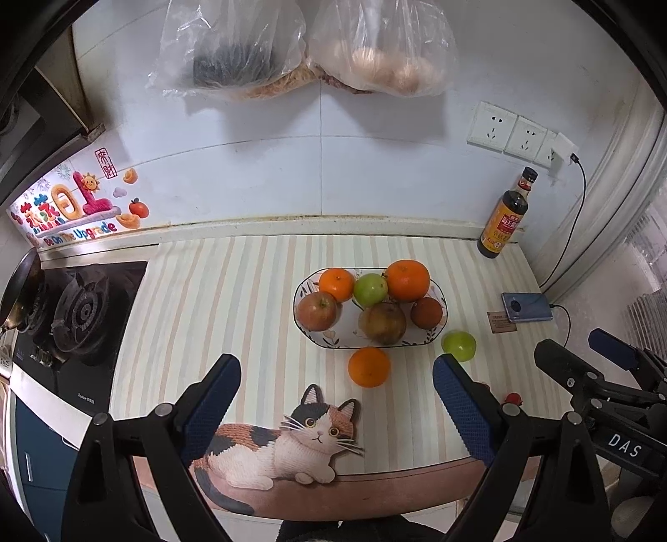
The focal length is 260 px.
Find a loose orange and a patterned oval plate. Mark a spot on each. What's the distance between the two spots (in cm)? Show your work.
Loose orange: pixel (369, 367), depth ~ 35.9 cm
Patterned oval plate: pixel (307, 334), depth ~ 41.0 cm
Difference in the image plane ~ 10.4 cm
Depth difference = 41.0 - 35.9 = 5.1 cm
Distance = sqrt(difference in the image plane**2 + depth difference**2) = sqrt(10.4**2 + 5.1**2) = 11.6 cm
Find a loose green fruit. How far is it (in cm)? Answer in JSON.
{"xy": [459, 345], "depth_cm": 38.8}
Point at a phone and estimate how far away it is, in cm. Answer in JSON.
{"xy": [526, 307], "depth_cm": 47.0}
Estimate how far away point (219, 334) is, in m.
0.432
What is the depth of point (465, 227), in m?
0.558
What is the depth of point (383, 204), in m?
0.519
